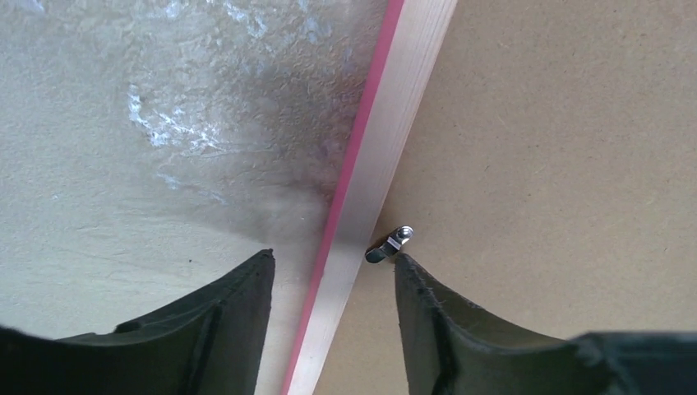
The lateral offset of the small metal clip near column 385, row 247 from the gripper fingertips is 22 millimeters right.
